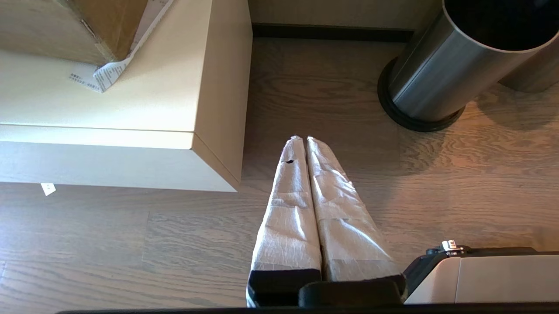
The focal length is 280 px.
Q1. the depth at the point at <545, 140>? No need to be exact. Use a full sentence.
A1. The distance between the camera and the point at <545, 140> comes out to 72 cm.

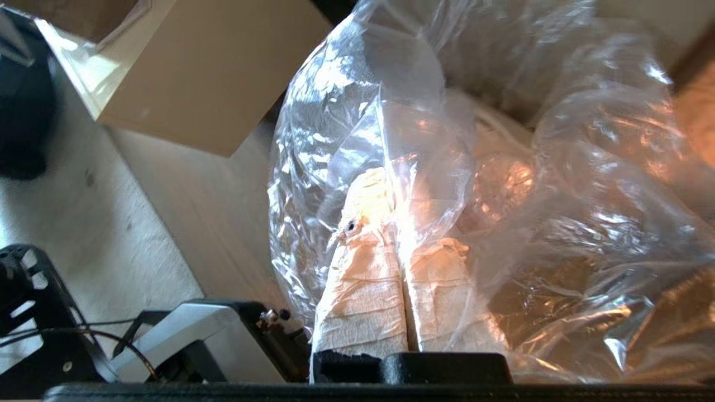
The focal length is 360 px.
Q2. the depth at the point at <185, 183>? No need to be exact. Use a full sentence.
A2. The distance between the camera and the point at <185, 183> comes out to 109 cm.

